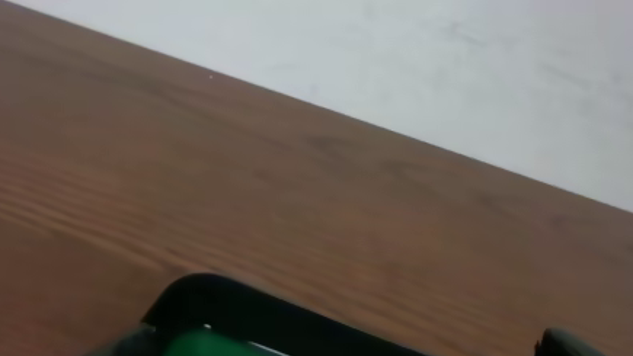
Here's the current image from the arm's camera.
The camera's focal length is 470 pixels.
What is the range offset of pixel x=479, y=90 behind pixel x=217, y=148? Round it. Approximately 11 centimeters
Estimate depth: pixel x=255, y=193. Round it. Approximately 41 centimeters
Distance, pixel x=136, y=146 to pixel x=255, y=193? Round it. Approximately 11 centimeters
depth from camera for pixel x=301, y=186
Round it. Approximately 44 centimeters
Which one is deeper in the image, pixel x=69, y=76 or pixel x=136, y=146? Pixel x=69, y=76
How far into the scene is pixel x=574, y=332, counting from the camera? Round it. Approximately 37 centimeters
